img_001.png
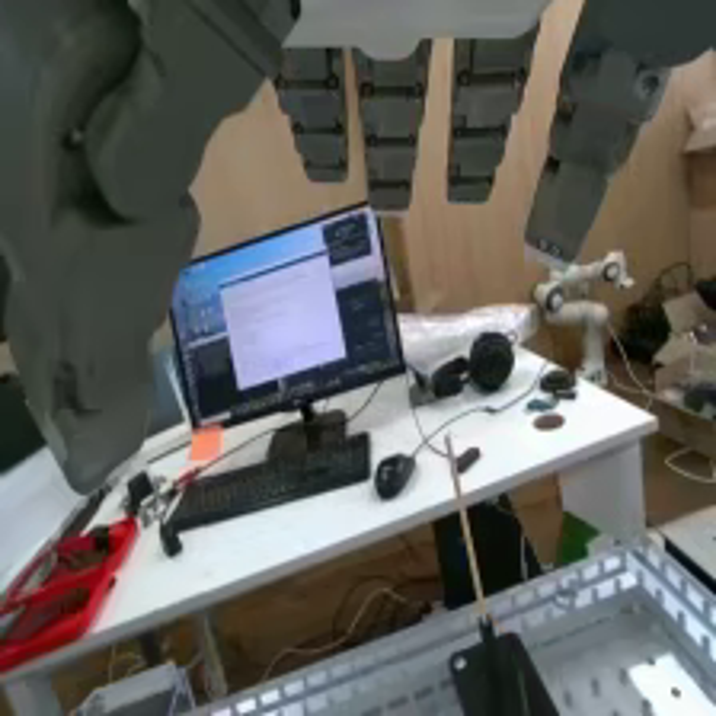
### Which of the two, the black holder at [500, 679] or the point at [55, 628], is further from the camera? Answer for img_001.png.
The point at [55, 628]

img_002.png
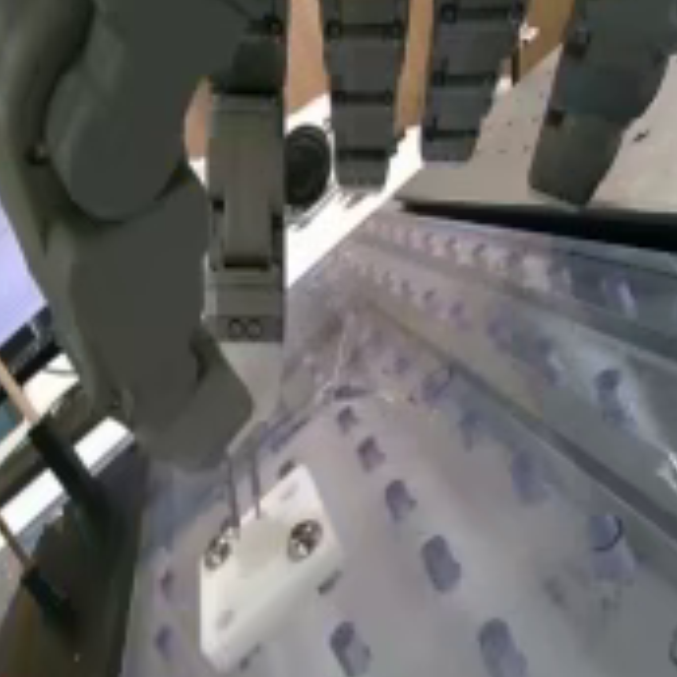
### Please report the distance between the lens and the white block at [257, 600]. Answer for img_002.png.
0.13 m

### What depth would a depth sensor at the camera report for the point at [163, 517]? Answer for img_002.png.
0.23 m

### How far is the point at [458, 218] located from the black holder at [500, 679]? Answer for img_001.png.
2.41 m

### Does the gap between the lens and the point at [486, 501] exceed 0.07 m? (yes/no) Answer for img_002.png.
Yes

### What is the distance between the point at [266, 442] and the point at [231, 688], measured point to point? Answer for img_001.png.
0.88 m

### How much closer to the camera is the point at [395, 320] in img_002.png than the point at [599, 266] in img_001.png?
2.39 m

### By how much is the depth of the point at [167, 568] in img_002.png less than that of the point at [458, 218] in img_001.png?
2.41 m

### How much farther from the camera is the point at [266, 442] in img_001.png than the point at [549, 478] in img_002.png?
1.05 m

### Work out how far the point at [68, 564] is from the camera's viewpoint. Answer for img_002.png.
0.23 m

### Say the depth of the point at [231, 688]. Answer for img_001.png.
1.59 m

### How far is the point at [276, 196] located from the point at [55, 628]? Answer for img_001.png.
2.24 m

